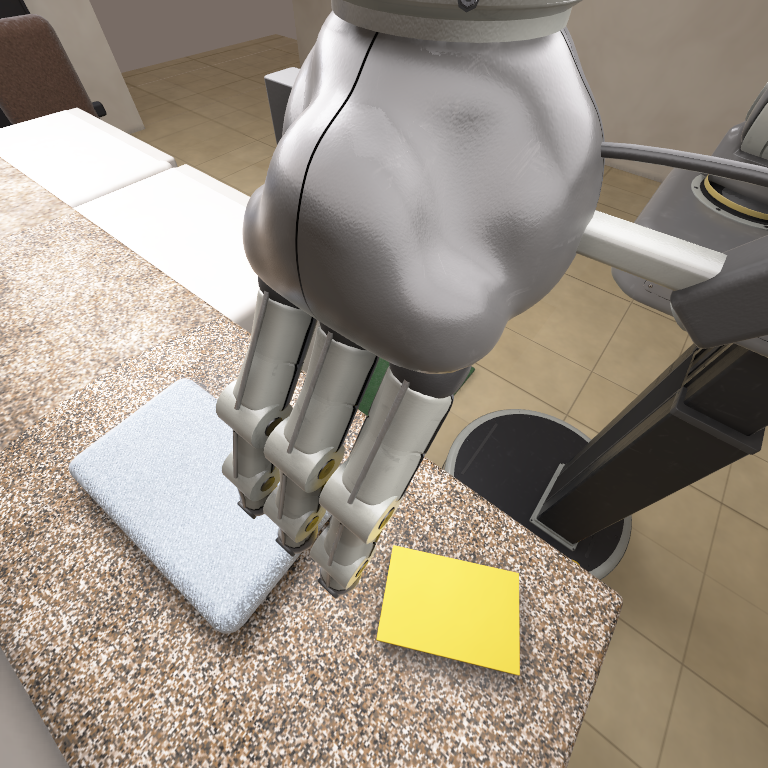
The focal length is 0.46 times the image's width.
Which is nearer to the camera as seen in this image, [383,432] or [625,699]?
[383,432]

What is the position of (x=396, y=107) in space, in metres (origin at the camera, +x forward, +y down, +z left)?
(0.075, -0.056, -0.003)

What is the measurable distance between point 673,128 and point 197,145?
371.9 centimetres

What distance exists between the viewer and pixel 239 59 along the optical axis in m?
4.47

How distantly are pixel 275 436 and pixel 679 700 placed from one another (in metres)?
1.62

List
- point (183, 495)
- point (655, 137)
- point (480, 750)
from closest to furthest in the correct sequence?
point (480, 750) → point (183, 495) → point (655, 137)

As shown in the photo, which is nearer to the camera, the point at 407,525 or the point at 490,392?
the point at 407,525

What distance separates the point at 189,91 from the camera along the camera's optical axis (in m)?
3.83

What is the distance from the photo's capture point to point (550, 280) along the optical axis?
10.0cm

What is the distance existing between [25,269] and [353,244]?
0.96 meters

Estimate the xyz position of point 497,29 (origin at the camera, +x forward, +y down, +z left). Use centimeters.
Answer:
(7.0, -6.7, -2.1)

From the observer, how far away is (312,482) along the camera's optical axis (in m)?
0.14

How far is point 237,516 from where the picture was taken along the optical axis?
16.41 inches

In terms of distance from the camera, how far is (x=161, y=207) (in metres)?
1.02

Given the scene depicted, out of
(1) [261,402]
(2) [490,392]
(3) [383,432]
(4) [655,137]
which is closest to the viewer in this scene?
(3) [383,432]

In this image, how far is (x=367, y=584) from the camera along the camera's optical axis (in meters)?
0.42

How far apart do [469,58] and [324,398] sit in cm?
9.7

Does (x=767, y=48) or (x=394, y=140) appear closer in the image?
(x=394, y=140)

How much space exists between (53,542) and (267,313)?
0.51 metres

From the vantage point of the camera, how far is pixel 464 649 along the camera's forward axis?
1.193ft

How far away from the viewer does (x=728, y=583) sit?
129.3cm

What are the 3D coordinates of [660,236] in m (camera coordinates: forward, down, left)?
(0.093, -0.037, -0.070)

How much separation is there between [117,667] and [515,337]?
1914mm
